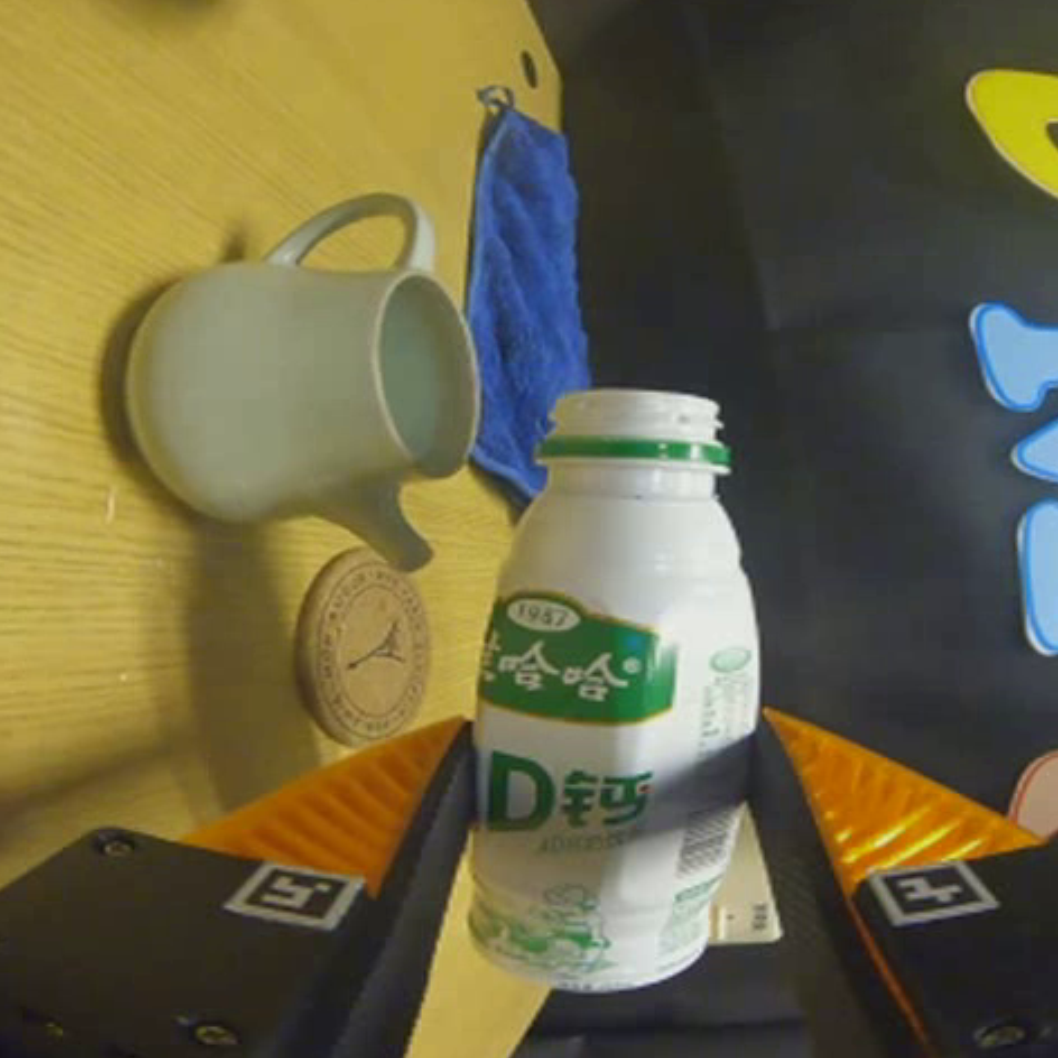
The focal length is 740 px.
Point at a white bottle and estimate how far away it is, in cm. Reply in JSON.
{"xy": [619, 673], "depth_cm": 11.7}
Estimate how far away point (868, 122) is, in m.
0.633
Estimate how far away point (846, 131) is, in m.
0.638
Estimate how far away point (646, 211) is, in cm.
69.0
